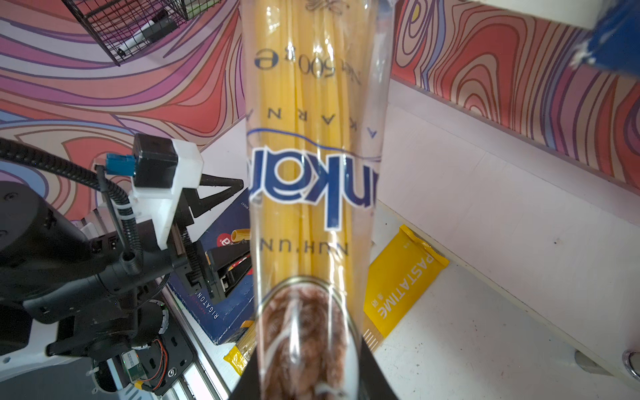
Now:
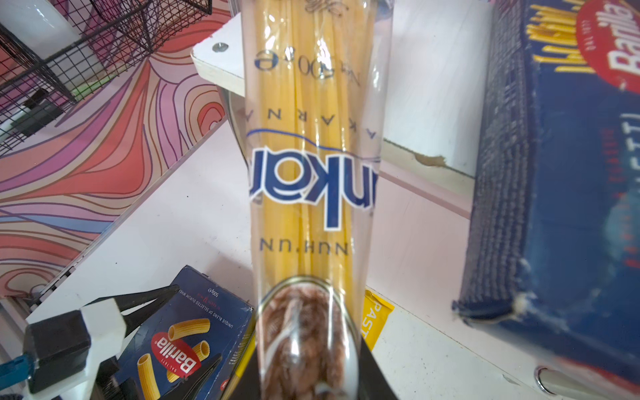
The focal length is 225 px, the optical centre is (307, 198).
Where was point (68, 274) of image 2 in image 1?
hidden
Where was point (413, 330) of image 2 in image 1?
[467, 291]
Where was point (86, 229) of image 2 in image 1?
hidden
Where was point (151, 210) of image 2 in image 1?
[222, 146]
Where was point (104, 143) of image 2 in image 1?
[194, 81]
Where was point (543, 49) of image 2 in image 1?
out of view
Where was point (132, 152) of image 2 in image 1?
[213, 94]
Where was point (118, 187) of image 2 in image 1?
[198, 124]
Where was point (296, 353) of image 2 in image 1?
moved
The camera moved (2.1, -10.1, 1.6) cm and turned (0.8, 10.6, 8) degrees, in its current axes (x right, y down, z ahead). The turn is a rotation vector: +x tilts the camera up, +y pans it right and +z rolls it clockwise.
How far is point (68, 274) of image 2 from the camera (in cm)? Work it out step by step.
Match in image 1: hidden, so can't triangulate
Depth by eye ≈ 46.2 cm
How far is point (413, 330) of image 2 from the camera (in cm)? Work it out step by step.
Match in image 1: (467, 291)
Lens distortion: small, but non-square pixels can throw off triangulation
Depth by eye ≈ 39.0 cm
